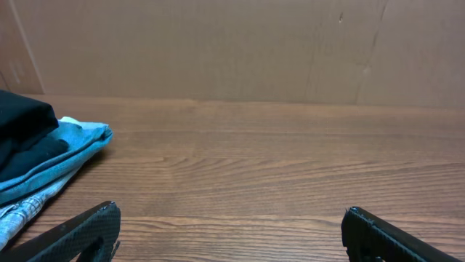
Question for the scene: gripper goes 0.1 m ahead in its facing direction — is the fabric at pixel x=49, y=148 still beyond it?
[1] Yes
[2] No
[1] Yes
Tell me the sideways offset of the fabric at pixel x=49, y=148 relative to the end effector.
[1] 0.227 m left
[2] 0.227 m right
[1] 0.227 m left
